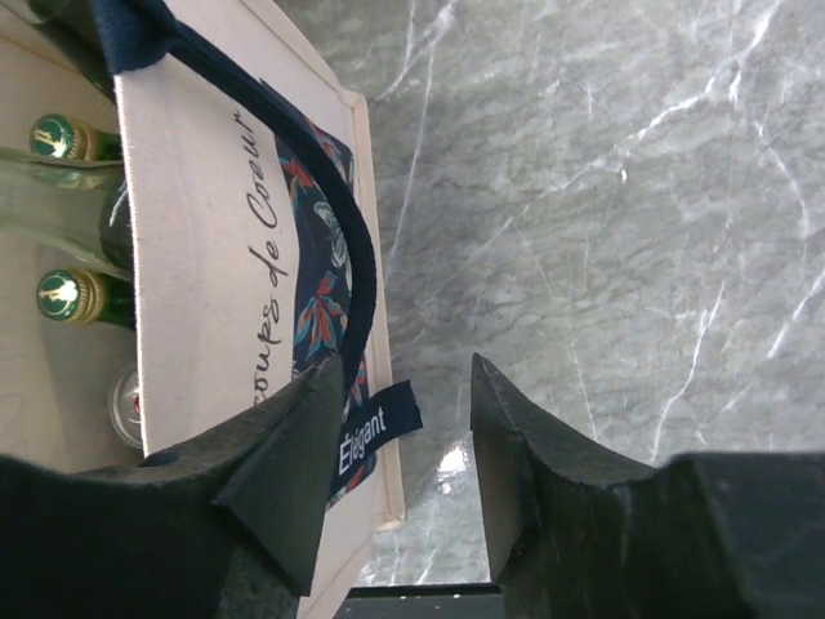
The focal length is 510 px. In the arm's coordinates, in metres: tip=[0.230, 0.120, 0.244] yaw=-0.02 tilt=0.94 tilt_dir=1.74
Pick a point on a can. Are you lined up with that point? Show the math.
Can: pixel (124, 396)
Going straight down, the gripper lands at: (500, 343)
Gap right in the picture ≈ -0.202 m
Gap up in the picture ≈ -0.029 m
Picture right, in the arm's axes = (cos(yaw), sin(yaw)) = (cos(-0.02), sin(-0.02)) = (1.000, -0.020)
Picture up, in the arm's axes = (-sin(yaw), cos(yaw)) = (0.020, 1.000)
Move = gap right × picture right + gap up × picture up = -0.202 × (1.000, -0.020) + (-0.029) × (0.020, 1.000) = (-0.203, -0.025) m
New position = tip + move = (0.230, 0.120) + (-0.203, -0.025) = (0.027, 0.095) m
Length of the move = √((-0.203)² + (-0.025)²) = 0.205 m
Lined up (within 0.02 m)? 0.205 ≥ 0.02, so no
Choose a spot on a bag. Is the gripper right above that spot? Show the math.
Bag: pixel (248, 225)
Going straight down, the gripper lands at: (500, 343)
Gap right in the picture ≈ -0.072 m
Gap up in the picture ≈ 0.052 m
Picture right, in the arm's axes = (cos(yaw), sin(yaw)) = (cos(-0.02), sin(-0.02)) = (1.000, -0.020)
Picture up, in the arm's axes = (-sin(yaw), cos(yaw)) = (0.020, 1.000)
Move = gap right × picture right + gap up × picture up = -0.072 × (1.000, -0.020) + 0.052 × (0.020, 1.000) = (-0.071, 0.053) m
New position = tip + move = (0.230, 0.120) + (-0.071, 0.053) = (0.159, 0.173) m
Length of the move = √((-0.071)² + 0.053²) = 0.089 m
Lined up (within 0.02 m)? 0.089 ≥ 0.02, so no
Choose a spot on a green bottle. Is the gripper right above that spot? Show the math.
Green bottle: pixel (58, 136)
Going straight down, the gripper lands at: (500, 343)
Gap right in the picture ≈ -0.189 m
Gap up in the picture ≈ 0.105 m
Picture right, in the arm's axes = (cos(yaw), sin(yaw)) = (cos(-0.02), sin(-0.02)) = (1.000, -0.020)
Picture up, in the arm's axes = (-sin(yaw), cos(yaw)) = (0.020, 1.000)
Move = gap right × picture right + gap up × picture up = -0.189 × (1.000, -0.020) + 0.105 × (0.020, 1.000) = (-0.187, 0.109) m
New position = tip + move = (0.230, 0.120) + (-0.187, 0.109) = (0.043, 0.229) m
Length of the move = √((-0.187)² + 0.109²) = 0.216 m
Lined up (within 0.02 m)? 0.216 ≥ 0.02, so no
